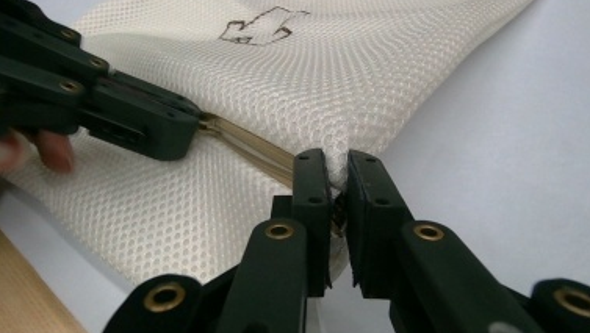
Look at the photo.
> What is the distance between the camera and the point at (454, 27), in mm? Use a full sentence.
The distance from the camera to the point at (454, 27) is 174 mm.
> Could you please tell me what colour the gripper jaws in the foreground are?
They are a very dark green, close to black.
> Report the depth value at the tan zipper at (248, 146). Report lengths in mm. Use a full sentence.
From where the picture was taken, the tan zipper at (248, 146) is about 131 mm away.
> Does the point at (407, 288) lie beyond 90 mm of the camera? Write 1 for yes and 0 for no.
0
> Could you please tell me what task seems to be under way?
Working a mesh bag's zipper
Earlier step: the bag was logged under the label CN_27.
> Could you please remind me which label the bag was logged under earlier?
CN_27
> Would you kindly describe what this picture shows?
Dark gripper jaws are at the zipper of a white mesh bag lying on a pale surface, with another dark gripper and some fingertips at the left.
